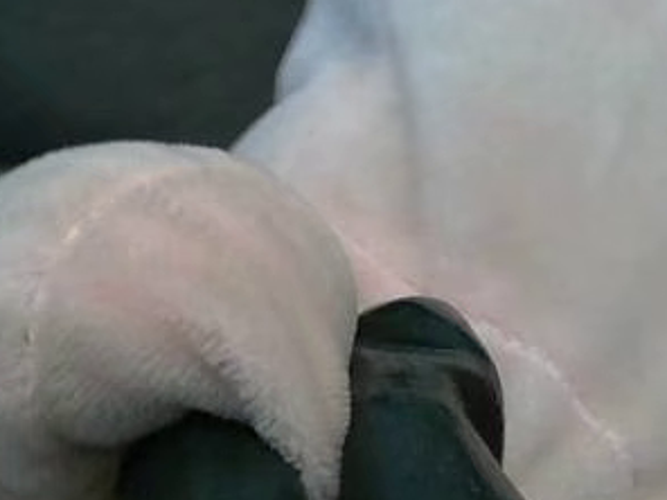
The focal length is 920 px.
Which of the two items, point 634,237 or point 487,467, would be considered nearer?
point 487,467

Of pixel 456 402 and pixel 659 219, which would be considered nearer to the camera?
pixel 456 402

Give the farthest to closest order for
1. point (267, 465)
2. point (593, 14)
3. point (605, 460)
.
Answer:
point (593, 14), point (605, 460), point (267, 465)

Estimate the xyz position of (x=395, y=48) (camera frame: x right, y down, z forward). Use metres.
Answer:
(0.008, -0.028, 0.131)

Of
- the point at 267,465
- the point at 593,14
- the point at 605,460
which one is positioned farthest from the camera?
the point at 593,14

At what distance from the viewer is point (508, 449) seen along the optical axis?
0.105m

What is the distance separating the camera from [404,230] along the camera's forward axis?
115mm

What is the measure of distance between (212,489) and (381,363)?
0.023 m

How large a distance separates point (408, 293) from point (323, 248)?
0.030 meters

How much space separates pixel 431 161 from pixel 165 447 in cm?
6.4

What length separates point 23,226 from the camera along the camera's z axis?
2.83 inches

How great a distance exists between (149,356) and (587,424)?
2.48 inches

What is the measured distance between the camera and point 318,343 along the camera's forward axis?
0.239ft

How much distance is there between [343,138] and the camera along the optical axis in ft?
0.408

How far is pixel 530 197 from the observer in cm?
11.9

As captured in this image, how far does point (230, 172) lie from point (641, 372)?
0.060 m

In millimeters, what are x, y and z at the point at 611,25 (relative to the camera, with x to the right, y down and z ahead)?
(38, -31, 134)

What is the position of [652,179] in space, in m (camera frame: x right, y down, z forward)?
(0.041, -0.009, 0.125)

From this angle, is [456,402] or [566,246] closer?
[456,402]

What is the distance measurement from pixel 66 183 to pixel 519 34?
74 millimetres

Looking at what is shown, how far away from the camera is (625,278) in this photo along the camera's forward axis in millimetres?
118

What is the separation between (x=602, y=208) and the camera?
0.396 ft

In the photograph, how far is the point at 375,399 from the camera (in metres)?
0.071
